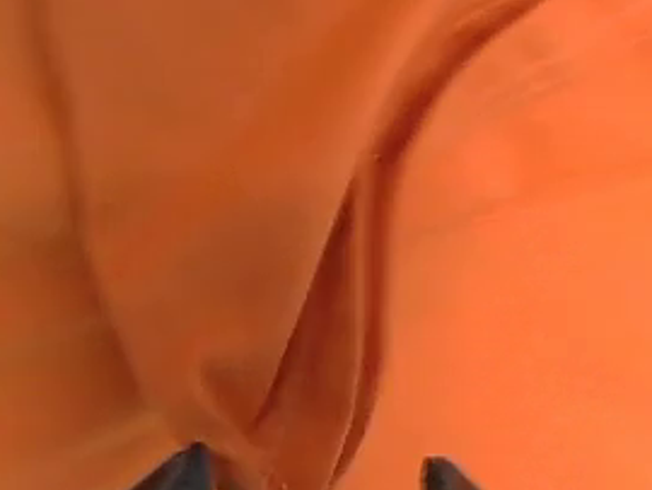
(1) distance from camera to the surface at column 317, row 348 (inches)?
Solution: 6.6 inches
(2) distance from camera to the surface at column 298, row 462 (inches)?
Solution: 6.6 inches
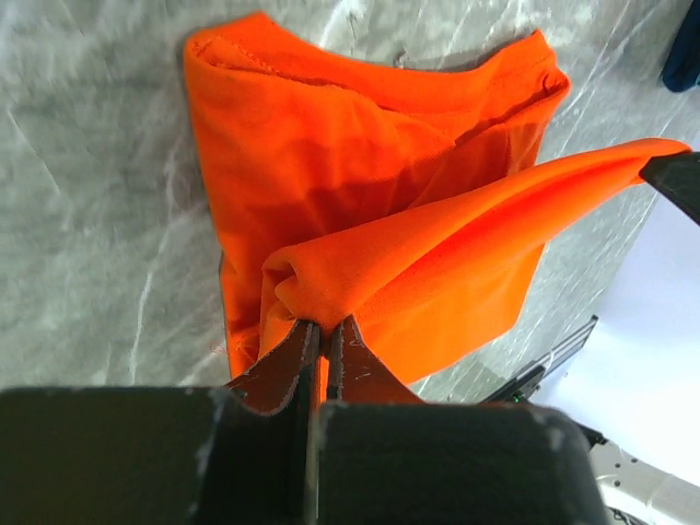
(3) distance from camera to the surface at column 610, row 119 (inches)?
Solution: 14.9 inches
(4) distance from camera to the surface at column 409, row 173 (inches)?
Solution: 8.7 inches
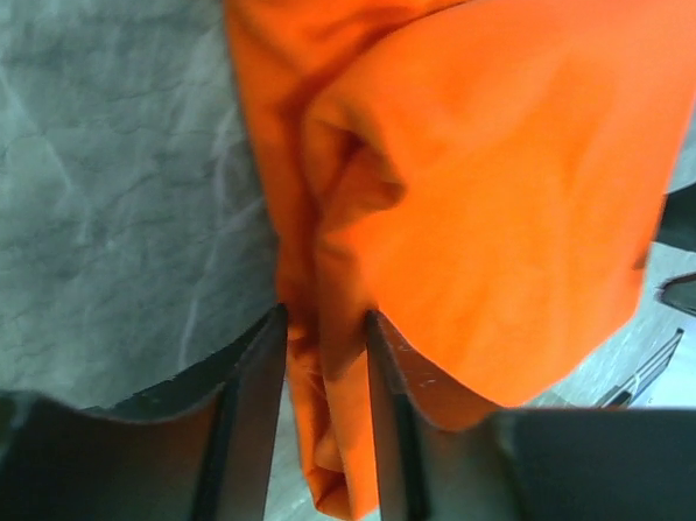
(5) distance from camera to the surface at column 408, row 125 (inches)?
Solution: 3.9 inches
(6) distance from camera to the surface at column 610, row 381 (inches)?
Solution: 21.2 inches
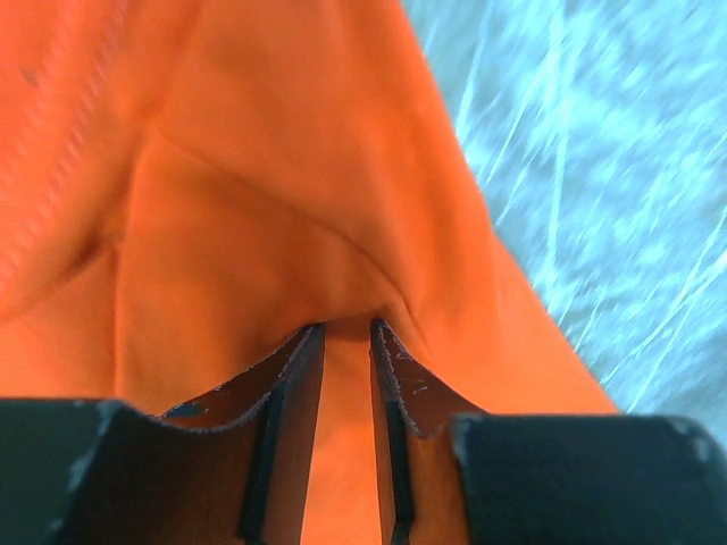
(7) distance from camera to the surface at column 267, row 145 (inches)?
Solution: 4.6 inches
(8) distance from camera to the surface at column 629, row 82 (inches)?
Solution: 6.7 inches
